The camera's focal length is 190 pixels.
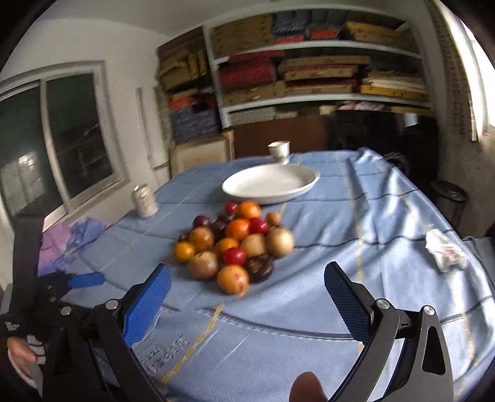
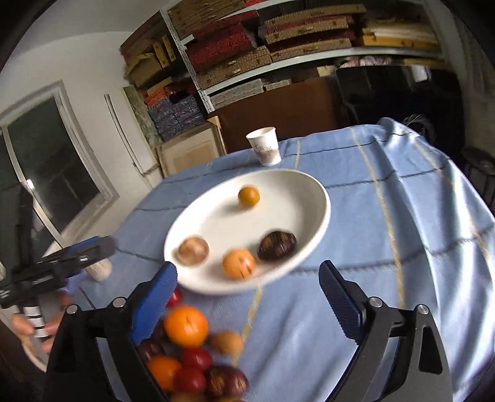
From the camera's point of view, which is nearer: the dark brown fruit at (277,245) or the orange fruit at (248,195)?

dark brown fruit

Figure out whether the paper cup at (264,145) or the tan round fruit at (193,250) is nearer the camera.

tan round fruit

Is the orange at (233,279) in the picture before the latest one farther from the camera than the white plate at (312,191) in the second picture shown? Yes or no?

no

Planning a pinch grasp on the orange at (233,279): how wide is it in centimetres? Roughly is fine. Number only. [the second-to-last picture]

4

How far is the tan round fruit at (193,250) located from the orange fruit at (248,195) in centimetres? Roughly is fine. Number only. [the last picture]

13

